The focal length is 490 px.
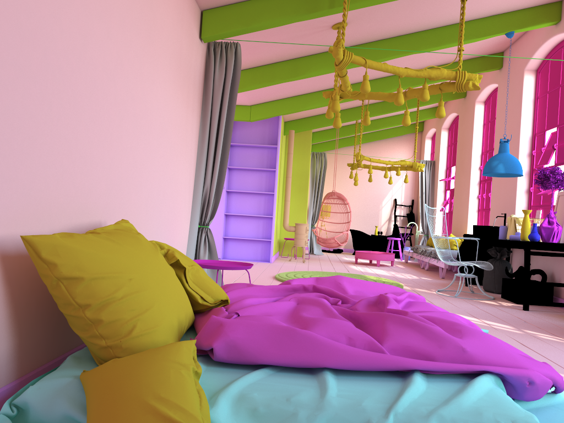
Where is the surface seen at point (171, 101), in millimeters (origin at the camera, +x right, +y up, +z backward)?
(-937, 980, -4123)

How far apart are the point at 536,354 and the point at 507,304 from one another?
8.65ft

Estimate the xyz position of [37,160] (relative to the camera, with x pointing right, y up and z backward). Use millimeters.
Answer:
(-1094, 255, -2183)

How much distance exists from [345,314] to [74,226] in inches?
60.4

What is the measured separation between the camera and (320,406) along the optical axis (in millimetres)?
1840

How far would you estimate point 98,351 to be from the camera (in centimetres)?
201

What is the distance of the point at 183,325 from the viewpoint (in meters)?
2.36

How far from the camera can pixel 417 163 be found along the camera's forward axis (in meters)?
10.3

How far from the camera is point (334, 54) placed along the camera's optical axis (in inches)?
178

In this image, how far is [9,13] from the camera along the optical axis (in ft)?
6.32

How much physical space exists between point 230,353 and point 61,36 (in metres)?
1.68

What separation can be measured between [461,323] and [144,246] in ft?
5.82

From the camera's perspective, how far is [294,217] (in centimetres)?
1189

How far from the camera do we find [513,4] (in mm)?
6485

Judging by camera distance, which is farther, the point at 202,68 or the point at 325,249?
the point at 325,249

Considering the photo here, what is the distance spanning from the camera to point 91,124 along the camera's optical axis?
2.69m

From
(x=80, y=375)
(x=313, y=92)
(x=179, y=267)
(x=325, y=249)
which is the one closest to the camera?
(x=80, y=375)

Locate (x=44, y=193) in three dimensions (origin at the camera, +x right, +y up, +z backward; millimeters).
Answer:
(-1099, 111, -2258)

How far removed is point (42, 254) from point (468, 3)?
19.8 feet

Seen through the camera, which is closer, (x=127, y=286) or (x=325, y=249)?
(x=127, y=286)

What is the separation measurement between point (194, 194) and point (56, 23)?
2.91 metres

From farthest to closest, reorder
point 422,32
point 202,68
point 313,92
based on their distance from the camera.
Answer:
1. point 313,92
2. point 422,32
3. point 202,68
